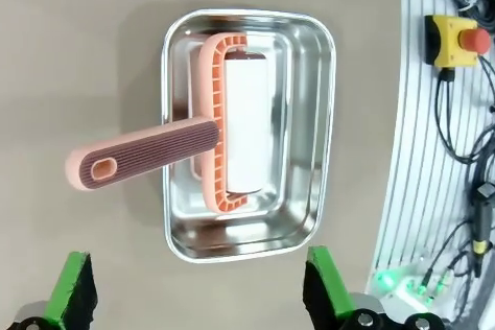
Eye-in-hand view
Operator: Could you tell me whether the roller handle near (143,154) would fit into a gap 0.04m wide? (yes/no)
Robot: Yes
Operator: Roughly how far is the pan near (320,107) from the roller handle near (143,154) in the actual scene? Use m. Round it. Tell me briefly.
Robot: I get 0.15m.
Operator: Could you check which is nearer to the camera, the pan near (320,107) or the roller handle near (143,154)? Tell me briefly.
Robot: Should be the roller handle.
